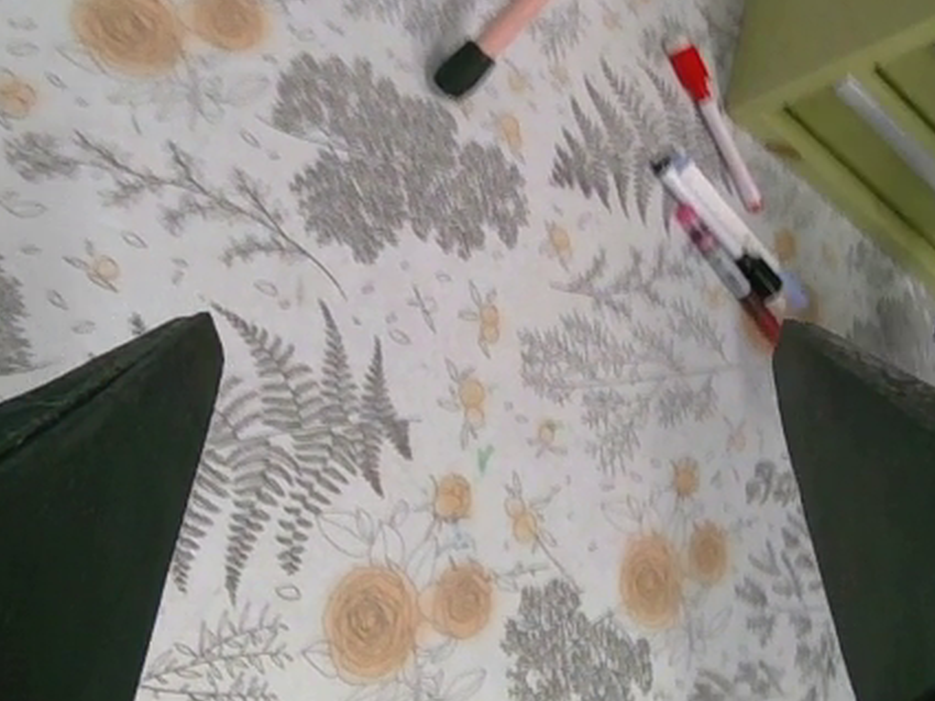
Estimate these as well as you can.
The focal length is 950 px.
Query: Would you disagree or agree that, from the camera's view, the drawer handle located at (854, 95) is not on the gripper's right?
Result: disagree
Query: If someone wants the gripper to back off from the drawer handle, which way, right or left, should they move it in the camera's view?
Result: left
